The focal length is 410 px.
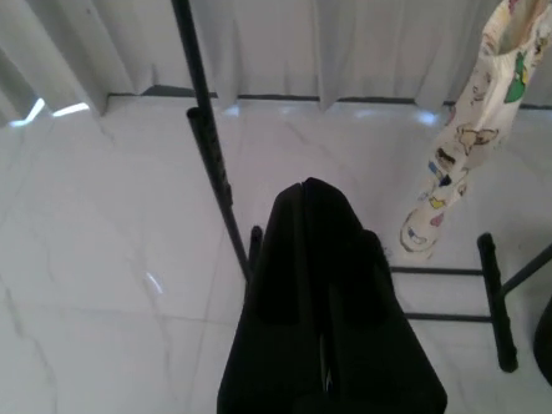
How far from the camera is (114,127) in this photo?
64.00 inches

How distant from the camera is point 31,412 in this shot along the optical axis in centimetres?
109.9

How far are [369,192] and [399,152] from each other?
0.710ft

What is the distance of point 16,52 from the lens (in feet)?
4.703

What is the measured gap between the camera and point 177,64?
5.129ft

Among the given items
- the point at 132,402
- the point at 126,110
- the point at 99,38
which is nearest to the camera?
the point at 132,402

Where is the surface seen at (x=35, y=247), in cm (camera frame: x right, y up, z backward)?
(-82.2, -13.9, -136.6)

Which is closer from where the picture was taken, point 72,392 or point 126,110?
point 72,392

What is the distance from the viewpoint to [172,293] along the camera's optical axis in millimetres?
1256

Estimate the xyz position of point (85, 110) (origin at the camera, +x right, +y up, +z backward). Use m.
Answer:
(-0.798, 0.406, -1.680)

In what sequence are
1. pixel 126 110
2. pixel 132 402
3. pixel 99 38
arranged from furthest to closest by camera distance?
pixel 126 110 > pixel 99 38 > pixel 132 402

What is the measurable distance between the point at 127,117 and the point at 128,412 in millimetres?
1102

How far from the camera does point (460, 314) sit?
3.869 feet

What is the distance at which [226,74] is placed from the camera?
1537mm

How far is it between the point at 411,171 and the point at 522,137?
1.478 ft

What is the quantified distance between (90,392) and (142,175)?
2.439 feet

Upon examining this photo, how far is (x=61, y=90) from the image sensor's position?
160.5 cm

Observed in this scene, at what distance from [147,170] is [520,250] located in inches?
51.27

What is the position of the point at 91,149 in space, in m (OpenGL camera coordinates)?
(-0.724, 0.228, -1.577)

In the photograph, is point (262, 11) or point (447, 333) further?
point (262, 11)

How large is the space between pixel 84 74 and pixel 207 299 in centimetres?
100.0

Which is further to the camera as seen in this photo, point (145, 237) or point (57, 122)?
point (57, 122)

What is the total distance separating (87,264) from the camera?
1.323 metres
